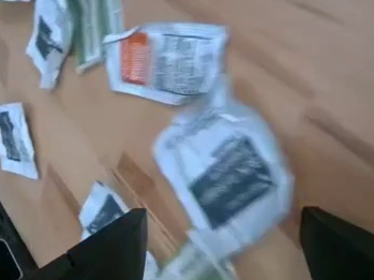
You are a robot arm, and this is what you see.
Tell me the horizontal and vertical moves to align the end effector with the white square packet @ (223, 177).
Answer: left by 2 millimetres and up by 10 millimetres
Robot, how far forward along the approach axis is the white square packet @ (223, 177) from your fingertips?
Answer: 10 millimetres
